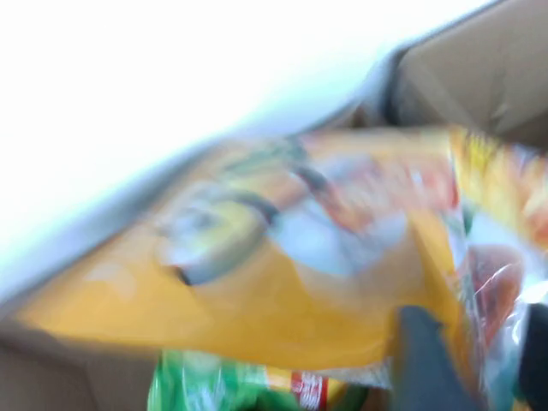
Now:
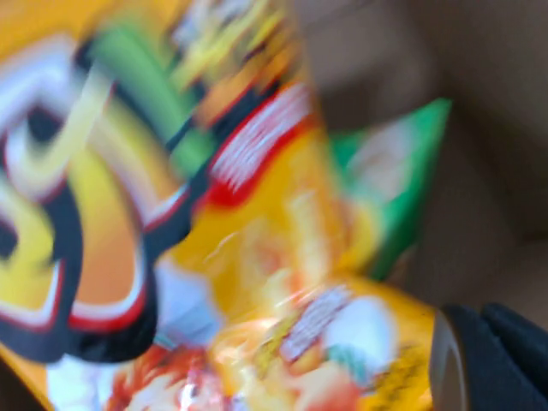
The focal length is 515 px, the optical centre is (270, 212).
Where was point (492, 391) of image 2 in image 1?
on the gripper
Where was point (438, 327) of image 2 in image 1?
on the gripper
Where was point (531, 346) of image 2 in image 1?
on the gripper
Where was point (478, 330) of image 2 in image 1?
on the gripper
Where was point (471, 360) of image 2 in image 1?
on the gripper
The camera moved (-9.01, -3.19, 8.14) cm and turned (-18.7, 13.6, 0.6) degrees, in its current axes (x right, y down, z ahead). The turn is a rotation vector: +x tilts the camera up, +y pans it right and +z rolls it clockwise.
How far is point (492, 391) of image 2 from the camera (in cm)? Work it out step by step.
Same point in image 1: it moves with the camera, so can't triangulate
Depth ≈ 7.7 cm
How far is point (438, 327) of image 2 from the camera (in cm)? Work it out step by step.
Same point in image 1: it moves with the camera, so can't triangulate
Depth ≈ 11.2 cm
